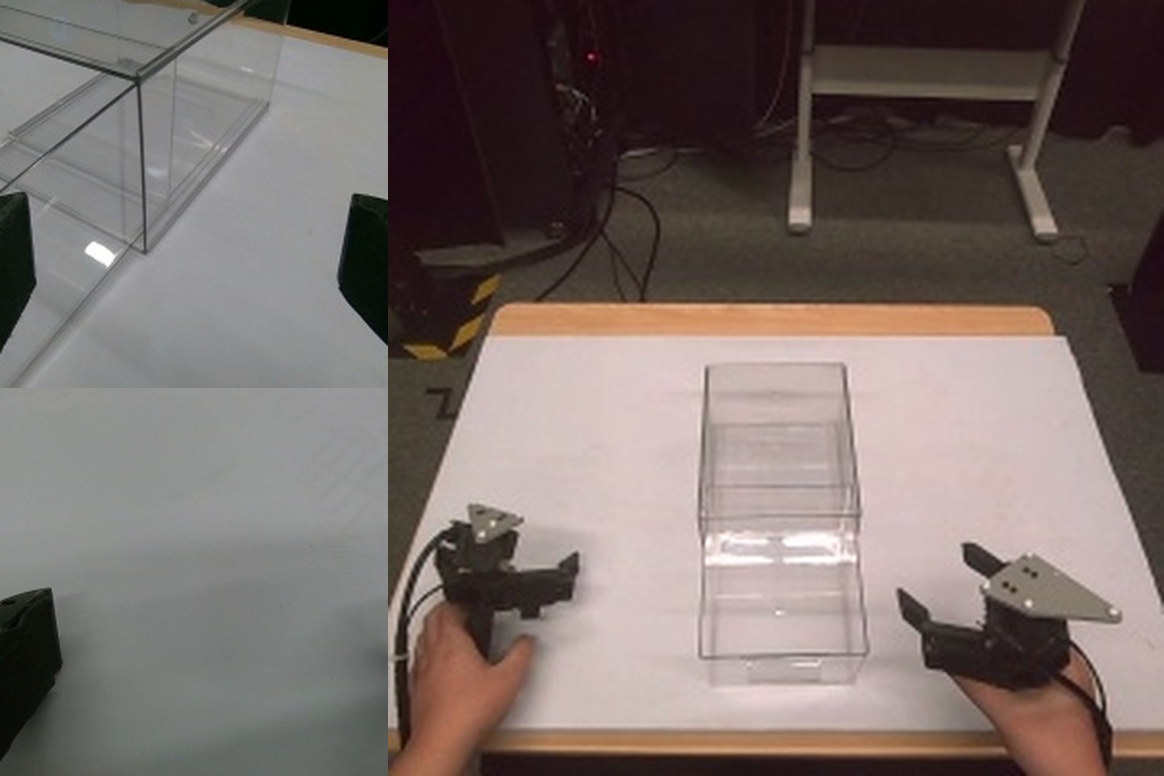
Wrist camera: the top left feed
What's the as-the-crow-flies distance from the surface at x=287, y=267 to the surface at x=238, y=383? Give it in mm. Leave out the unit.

74

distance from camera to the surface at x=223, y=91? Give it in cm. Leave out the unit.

25.1

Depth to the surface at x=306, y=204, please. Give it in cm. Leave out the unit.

28.0

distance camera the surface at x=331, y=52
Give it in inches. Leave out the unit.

17.6

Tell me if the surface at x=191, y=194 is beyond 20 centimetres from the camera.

yes

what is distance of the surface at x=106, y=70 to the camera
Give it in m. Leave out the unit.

0.167

